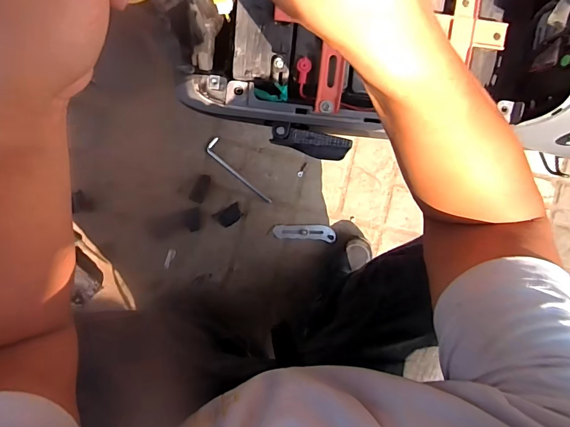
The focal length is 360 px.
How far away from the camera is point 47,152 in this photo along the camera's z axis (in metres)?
0.183

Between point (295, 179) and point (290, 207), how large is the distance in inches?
2.41

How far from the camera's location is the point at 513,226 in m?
0.273

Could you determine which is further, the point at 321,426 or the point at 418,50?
the point at 321,426

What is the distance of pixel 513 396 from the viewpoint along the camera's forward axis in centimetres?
19.7

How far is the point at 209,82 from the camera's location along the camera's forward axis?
45.7cm

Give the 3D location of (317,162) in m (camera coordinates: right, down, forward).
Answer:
(0.069, -0.108, 0.768)

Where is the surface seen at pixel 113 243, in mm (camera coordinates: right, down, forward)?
(-346, 60, 725)

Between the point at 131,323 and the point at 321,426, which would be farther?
the point at 131,323

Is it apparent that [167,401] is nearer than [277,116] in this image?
No

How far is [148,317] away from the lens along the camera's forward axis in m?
0.721

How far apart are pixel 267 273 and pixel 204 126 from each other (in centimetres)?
32.6

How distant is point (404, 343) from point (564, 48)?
1.273 ft

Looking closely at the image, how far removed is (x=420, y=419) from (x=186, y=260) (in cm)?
58.3

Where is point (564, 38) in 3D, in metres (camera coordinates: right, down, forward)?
(0.325, -0.204, 0.417)

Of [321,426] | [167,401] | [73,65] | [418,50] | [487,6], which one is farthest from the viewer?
[167,401]

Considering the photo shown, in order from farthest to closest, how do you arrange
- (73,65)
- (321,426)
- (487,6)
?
(487,6), (321,426), (73,65)

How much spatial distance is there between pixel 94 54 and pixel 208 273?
611 millimetres

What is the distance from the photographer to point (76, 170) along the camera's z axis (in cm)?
70.1

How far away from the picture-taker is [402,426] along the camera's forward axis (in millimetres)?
229

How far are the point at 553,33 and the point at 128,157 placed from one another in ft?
2.286

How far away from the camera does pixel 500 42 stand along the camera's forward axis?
45.8cm

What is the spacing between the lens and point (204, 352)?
0.712 m
